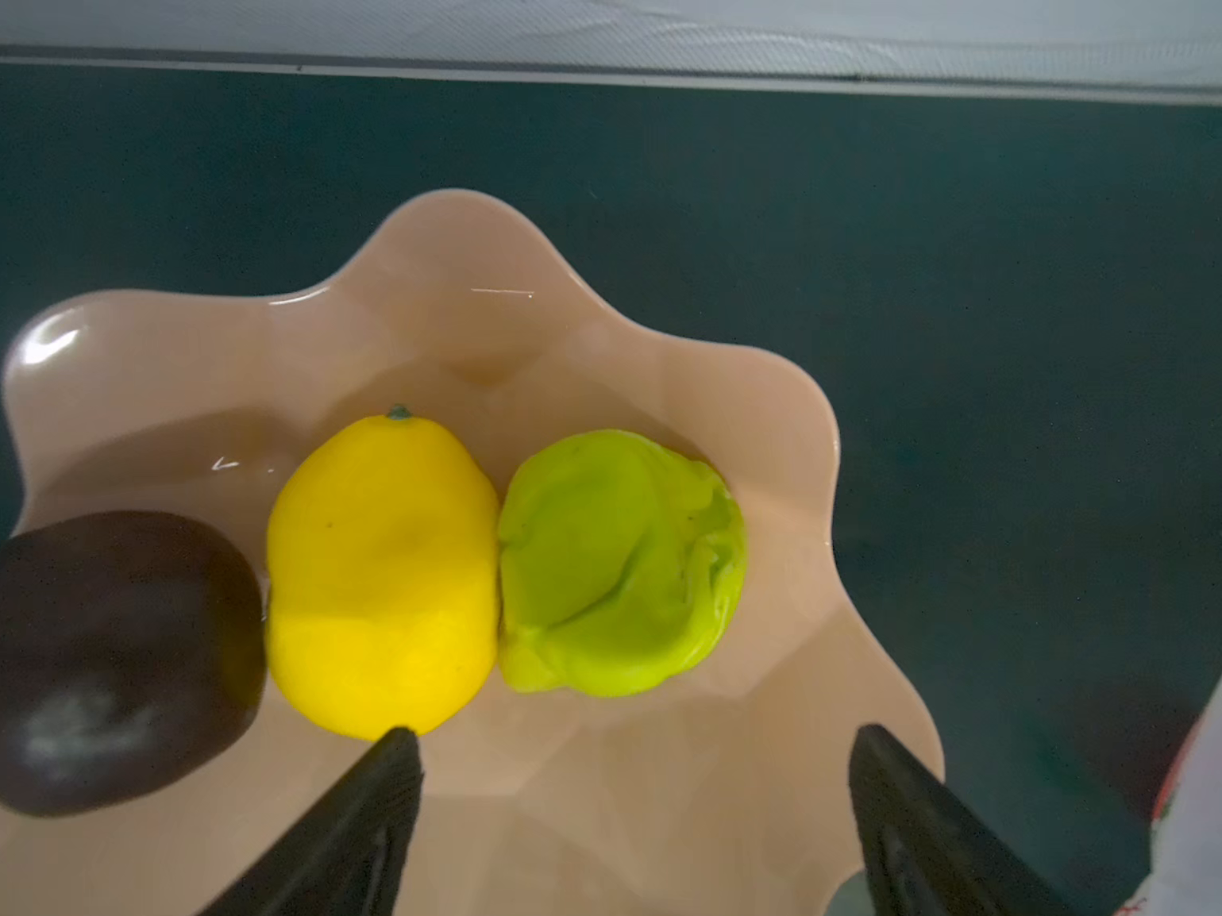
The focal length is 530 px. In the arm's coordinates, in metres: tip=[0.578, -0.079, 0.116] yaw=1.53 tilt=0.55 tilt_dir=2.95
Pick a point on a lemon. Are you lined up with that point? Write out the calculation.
Lemon: pixel (383, 577)
Spot straight below the gripper: (617, 705)
Gap right in the picture ~ -0.056 m
Gap up in the picture ~ 0.028 m
Picture right, in the arm's axes = (cos(yaw), sin(yaw)) = (cos(1.53), sin(1.53)) = (0.041, 0.999)
Picture up, in the arm's axes = (-sin(yaw), cos(yaw)) = (-0.999, 0.041)
Move = gap right * picture right + gap up * picture up = -0.056 * (0.041, 0.999) + 0.028 * (-0.999, 0.041) = (-0.030, -0.055) m
Goal = tip + move = (0.578, -0.079) + (-0.030, -0.055) = (0.548, -0.134) m
Length of the move = sqrt((-0.030)**2 + (-0.055)**2) = 0.063 m
Lined up (within 0.02 m)? 0.063 >= 0.02, so no
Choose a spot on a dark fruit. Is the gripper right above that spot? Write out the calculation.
Dark fruit: pixel (94, 660)
Spot straight below the gripper: (617, 705)
Gap right in the picture ~ -0.109 m
Gap up in the picture ~ 0.015 m
Picture right, in the arm's axes = (cos(yaw), sin(yaw)) = (cos(1.53), sin(1.53)) = (0.041, 0.999)
Picture up, in the arm's axes = (-sin(yaw), cos(yaw)) = (-0.999, 0.041)
Move = gap right * picture right + gap up * picture up = -0.109 * (0.041, 0.999) + 0.015 * (-0.999, 0.041) = (-0.019, -0.108) m
Goal = tip + move = (0.578, -0.079) + (-0.019, -0.108) = (0.559, -0.187) m
Length of the move = sqrt((-0.019)**2 + (-0.108)**2) = 0.110 m
Lined up (within 0.02 m)? 0.110 >= 0.02, so no
